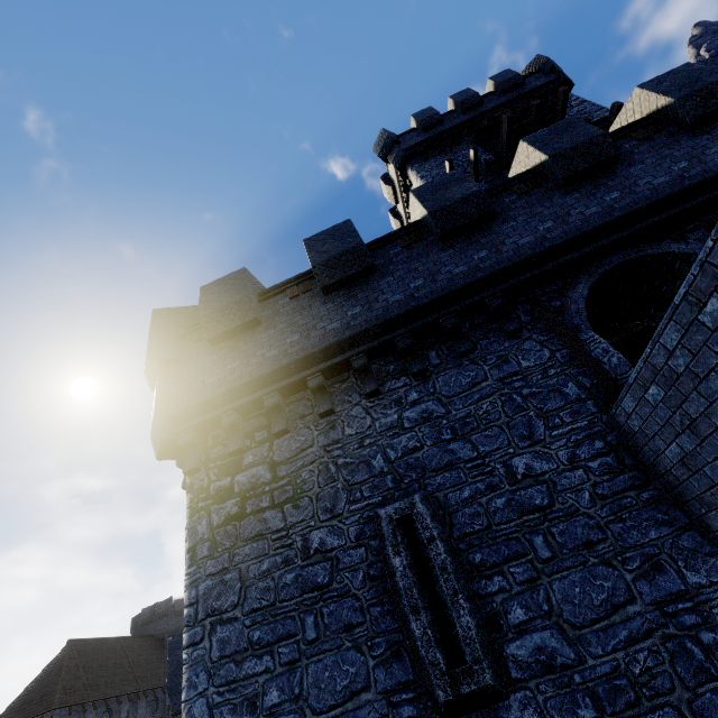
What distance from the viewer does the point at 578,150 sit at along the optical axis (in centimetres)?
813

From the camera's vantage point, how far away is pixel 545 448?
5.68 m

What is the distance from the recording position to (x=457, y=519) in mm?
5473

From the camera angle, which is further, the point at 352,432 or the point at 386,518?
the point at 352,432

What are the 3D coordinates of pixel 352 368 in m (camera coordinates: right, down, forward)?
(-0.13, 0.20, 7.66)

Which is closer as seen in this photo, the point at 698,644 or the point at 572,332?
the point at 698,644

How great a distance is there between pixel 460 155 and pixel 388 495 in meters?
19.8

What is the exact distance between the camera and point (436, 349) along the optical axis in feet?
24.1

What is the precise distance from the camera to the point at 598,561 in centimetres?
471

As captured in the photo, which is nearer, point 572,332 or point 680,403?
point 680,403

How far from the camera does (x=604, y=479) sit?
521cm

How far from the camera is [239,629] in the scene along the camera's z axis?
5496 mm

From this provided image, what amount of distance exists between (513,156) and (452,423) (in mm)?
16024

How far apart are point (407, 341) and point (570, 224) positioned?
4259 mm

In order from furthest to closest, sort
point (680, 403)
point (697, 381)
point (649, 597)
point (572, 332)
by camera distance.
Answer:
point (572, 332)
point (649, 597)
point (680, 403)
point (697, 381)

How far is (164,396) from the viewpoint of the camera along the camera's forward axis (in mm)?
8141

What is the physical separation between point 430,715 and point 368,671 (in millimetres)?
861

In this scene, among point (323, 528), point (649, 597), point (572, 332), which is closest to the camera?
point (649, 597)

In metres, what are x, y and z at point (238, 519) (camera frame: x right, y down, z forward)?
(-2.19, 2.92, 6.52)

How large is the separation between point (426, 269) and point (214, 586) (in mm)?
7281

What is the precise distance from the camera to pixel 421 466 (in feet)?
20.0

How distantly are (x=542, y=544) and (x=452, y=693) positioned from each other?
2.13 metres

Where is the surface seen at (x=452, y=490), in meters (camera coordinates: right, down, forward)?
(1.49, 2.10, 5.73)
